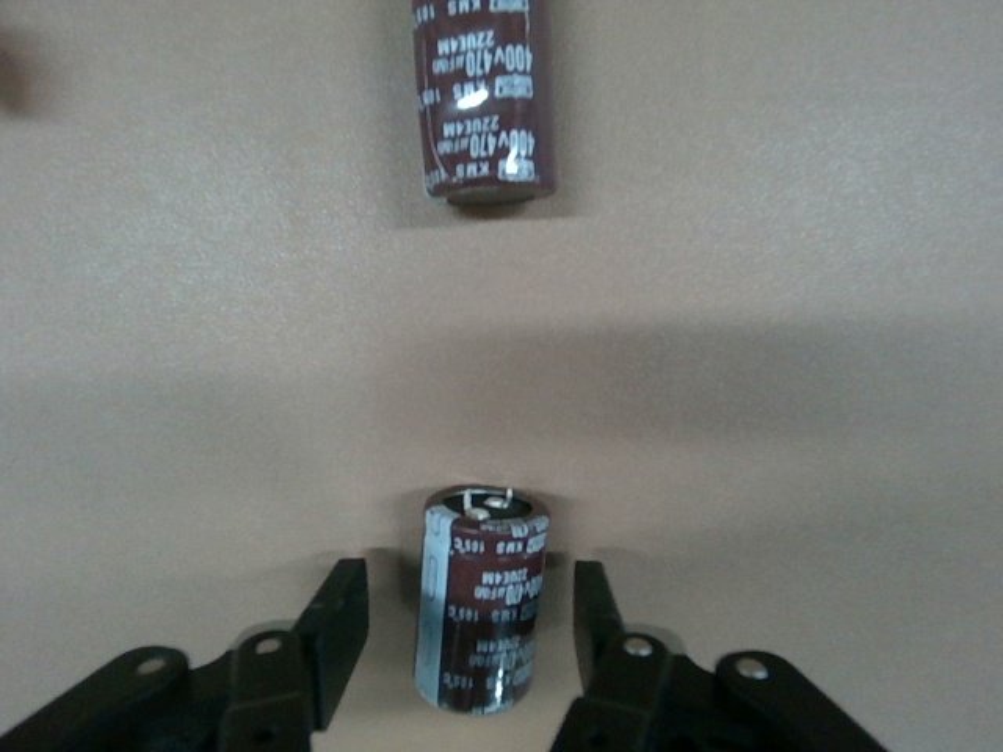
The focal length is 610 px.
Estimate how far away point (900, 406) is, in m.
0.159
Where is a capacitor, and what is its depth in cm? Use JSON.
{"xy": [483, 603], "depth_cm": 13.5}
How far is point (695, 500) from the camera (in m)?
0.162
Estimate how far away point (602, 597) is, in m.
0.137
